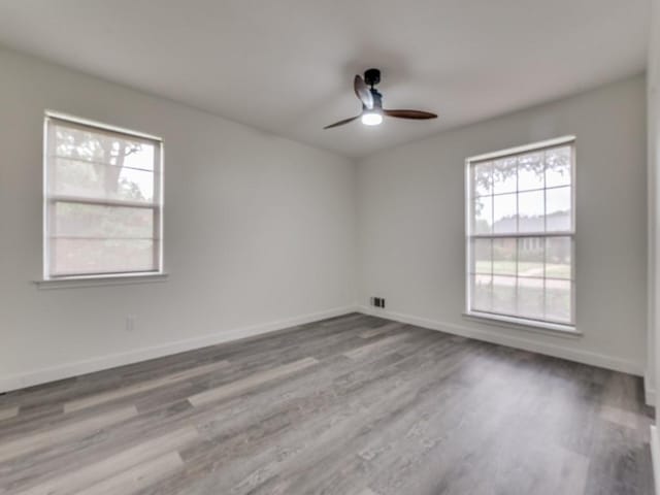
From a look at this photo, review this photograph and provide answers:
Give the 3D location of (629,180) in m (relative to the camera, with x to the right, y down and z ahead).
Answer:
(2.71, -0.60, 2.74)

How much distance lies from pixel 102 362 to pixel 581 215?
4830 millimetres

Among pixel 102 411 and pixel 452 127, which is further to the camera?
pixel 452 127

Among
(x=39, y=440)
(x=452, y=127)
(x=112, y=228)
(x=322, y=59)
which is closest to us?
(x=39, y=440)

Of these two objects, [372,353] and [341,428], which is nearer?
[341,428]

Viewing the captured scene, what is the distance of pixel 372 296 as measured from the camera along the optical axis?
16.5ft

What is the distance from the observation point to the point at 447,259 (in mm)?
4070

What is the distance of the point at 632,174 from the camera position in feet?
8.95

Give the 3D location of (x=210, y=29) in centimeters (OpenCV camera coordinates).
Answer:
(-85, -156, 216)

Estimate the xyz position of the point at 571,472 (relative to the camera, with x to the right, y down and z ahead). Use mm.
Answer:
(1255, 1169, 1571)

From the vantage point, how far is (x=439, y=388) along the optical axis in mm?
2500

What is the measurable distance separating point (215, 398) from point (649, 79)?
425cm

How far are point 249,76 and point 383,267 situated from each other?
10.7 ft

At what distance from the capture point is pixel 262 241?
406 cm

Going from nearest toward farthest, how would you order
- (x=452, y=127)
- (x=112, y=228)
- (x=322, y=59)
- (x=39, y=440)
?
(x=39, y=440), (x=322, y=59), (x=112, y=228), (x=452, y=127)

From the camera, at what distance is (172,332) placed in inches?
129

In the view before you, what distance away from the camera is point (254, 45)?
2332 mm

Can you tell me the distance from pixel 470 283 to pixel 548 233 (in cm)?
104

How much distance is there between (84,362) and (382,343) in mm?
2979

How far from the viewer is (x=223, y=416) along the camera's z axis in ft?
6.91

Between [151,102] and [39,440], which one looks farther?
[151,102]

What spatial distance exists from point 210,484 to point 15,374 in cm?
219

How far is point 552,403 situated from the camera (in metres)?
2.25
